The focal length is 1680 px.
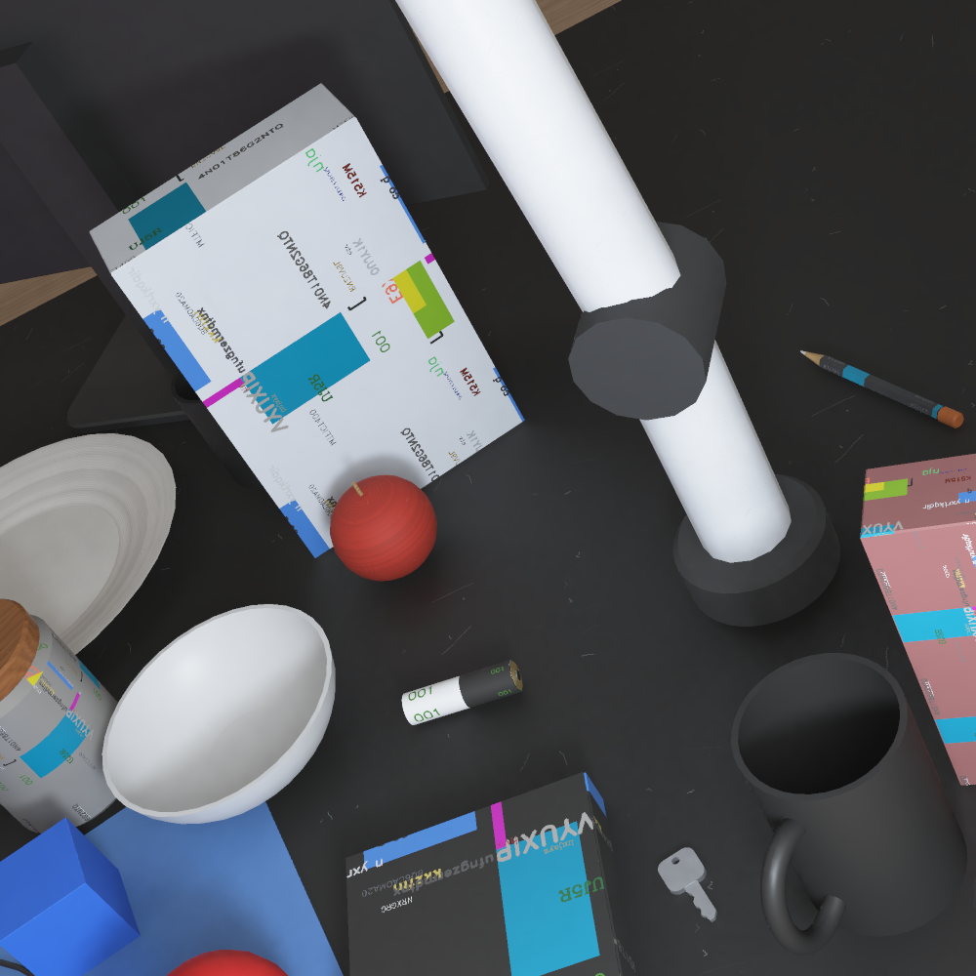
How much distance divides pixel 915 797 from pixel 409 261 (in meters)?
0.46

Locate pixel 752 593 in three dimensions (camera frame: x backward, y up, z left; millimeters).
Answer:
(-856, -54, -134)

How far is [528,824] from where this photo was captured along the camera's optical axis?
0.82 m

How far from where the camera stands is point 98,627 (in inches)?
42.71

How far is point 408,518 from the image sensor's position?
989 millimetres

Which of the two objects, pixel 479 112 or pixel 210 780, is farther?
pixel 210 780

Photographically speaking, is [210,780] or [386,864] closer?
[386,864]

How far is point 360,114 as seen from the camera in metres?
1.09

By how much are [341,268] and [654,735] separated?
32.8 centimetres

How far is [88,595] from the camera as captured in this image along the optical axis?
1.14 m

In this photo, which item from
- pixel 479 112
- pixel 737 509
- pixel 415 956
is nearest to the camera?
pixel 479 112

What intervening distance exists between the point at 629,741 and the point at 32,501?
1.889ft

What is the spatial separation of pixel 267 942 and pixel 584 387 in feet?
1.09

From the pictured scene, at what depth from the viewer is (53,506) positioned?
1237 mm

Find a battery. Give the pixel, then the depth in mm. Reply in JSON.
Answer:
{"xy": [462, 692], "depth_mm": 912}

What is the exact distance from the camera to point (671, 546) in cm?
94.6

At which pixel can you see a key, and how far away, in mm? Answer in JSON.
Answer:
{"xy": [687, 879], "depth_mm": 784}

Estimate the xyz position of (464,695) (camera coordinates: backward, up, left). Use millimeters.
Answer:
(-912, -112, 13)

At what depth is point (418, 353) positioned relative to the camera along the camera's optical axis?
102.5cm
